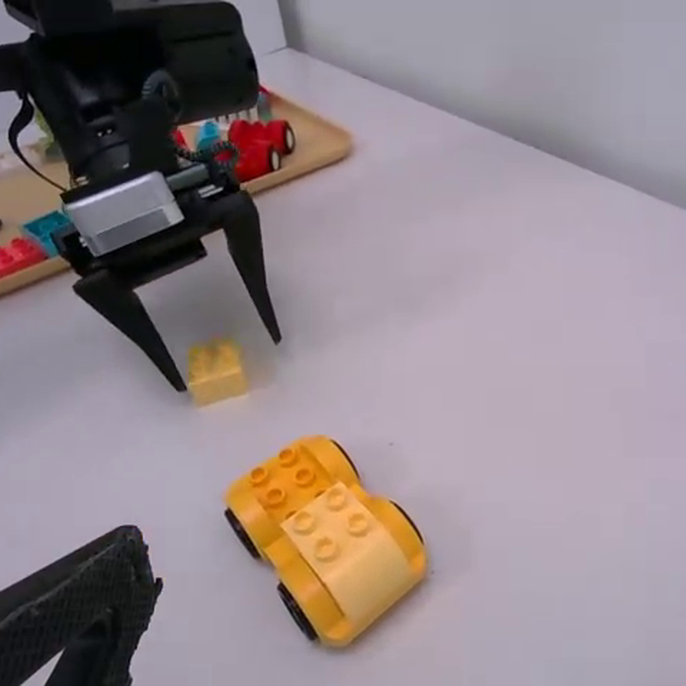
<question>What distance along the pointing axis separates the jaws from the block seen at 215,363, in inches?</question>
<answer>~8.8 in.</answer>
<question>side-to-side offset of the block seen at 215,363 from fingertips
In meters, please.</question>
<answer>Left 0.123 m.</answer>
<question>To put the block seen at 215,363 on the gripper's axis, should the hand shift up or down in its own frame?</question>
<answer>Down.</answer>
